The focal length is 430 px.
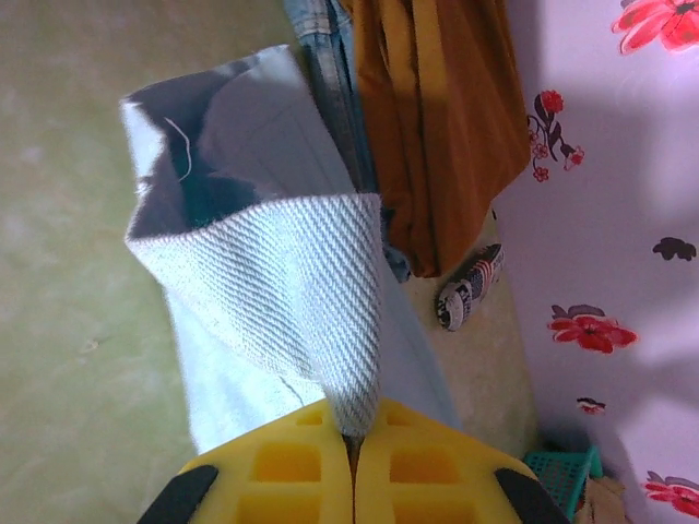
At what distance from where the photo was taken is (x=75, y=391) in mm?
252

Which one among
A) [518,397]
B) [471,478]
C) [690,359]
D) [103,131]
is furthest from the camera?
[518,397]

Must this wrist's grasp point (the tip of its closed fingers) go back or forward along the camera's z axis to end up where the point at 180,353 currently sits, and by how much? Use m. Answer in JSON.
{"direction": "forward", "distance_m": 0.196}

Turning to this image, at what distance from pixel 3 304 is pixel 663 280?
66.6 cm

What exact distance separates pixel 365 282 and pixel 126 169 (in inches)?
9.79

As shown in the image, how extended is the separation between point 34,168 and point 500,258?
517 mm

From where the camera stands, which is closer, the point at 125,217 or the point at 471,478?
the point at 471,478

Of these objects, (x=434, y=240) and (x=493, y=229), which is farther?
(x=493, y=229)

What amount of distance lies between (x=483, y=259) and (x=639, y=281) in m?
0.210

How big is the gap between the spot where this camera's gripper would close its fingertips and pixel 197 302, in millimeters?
41

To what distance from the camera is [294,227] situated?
0.256 feet

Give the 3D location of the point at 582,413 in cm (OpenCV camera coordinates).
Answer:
(39.7, 25.8, 72.3)

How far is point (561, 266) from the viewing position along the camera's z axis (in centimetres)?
61.7

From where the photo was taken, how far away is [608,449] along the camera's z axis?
2.382ft

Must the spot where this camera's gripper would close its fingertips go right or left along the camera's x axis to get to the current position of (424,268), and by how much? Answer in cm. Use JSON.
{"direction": "right", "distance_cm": 7.1}

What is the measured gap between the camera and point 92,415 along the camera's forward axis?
0.258 metres

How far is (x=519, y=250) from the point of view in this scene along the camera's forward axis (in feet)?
2.117

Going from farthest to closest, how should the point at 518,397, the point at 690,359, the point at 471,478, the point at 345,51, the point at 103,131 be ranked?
the point at 518,397
the point at 690,359
the point at 345,51
the point at 103,131
the point at 471,478

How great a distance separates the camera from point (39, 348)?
0.238 meters

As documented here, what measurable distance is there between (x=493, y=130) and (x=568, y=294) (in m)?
0.309

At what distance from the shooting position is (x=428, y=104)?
0.339 m

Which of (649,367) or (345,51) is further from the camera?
(649,367)

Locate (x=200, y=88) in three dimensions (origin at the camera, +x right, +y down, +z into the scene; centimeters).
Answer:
(-9.8, -11.3, 28.0)

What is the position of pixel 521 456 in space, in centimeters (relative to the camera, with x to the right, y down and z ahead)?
(29.9, 33.9, 74.0)

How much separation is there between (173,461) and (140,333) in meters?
0.094

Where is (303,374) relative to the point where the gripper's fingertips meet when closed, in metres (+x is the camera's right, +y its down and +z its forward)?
(-0.012, -0.004, 0.002)

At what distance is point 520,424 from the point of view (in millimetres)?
733
